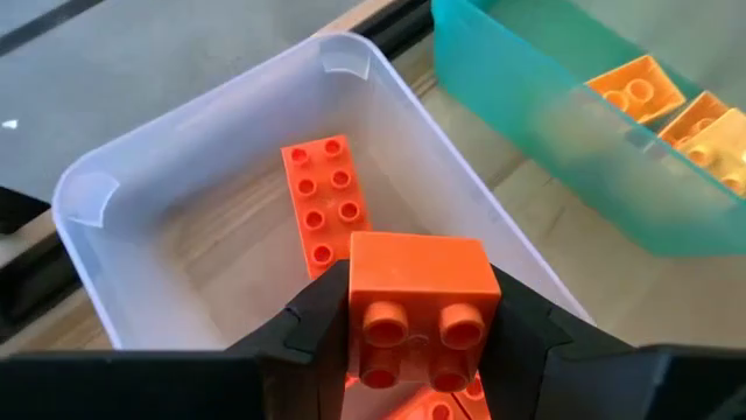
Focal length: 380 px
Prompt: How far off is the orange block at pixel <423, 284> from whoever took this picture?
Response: It's about 79 mm away.

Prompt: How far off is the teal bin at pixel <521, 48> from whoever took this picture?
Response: It's about 151 mm away.

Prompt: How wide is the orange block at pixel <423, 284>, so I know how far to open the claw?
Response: Best guess: 30 mm.

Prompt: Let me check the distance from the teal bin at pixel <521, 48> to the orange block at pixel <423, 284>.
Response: Approximately 119 mm.

